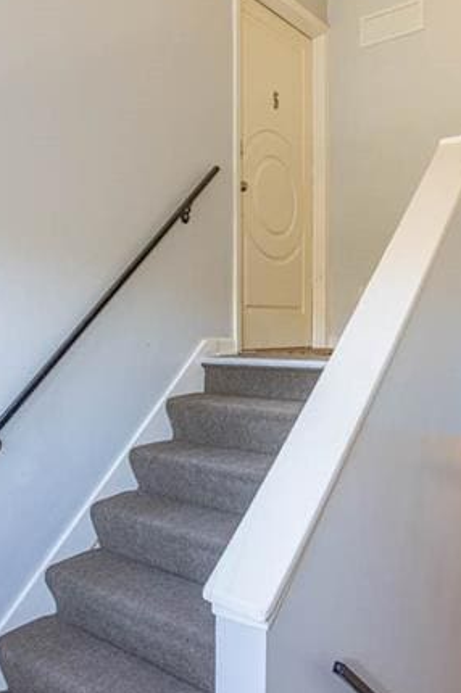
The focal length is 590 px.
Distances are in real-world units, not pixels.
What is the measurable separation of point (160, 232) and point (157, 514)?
1196 millimetres

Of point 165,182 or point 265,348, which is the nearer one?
point 165,182

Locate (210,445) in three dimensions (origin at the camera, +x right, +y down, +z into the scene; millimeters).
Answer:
(-94, 414, 2466)

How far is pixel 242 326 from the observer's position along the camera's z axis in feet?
10.6

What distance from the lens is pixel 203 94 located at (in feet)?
9.32

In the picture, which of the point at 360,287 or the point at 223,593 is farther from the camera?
the point at 360,287

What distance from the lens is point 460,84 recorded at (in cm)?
345

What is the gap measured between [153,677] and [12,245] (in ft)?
4.71

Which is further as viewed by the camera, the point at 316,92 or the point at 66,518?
the point at 316,92

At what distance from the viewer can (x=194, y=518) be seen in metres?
2.09

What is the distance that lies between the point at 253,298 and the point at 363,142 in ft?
4.24

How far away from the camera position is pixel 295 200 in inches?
147

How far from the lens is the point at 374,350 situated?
143 cm

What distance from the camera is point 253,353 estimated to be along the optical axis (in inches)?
121

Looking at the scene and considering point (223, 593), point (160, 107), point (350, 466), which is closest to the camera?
point (223, 593)

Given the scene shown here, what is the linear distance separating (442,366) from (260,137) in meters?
2.09

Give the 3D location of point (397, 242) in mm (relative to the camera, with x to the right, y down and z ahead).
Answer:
(462, -295, 1719)

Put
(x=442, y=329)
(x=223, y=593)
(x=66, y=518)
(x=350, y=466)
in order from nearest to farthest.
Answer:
(x=223, y=593)
(x=350, y=466)
(x=442, y=329)
(x=66, y=518)

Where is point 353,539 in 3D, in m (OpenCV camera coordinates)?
(0.26, 0.42, 1.32)

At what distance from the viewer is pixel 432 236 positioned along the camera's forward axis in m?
1.71

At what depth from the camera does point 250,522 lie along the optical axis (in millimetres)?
1147

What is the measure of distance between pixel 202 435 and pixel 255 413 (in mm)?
287

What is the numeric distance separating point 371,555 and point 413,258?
78cm
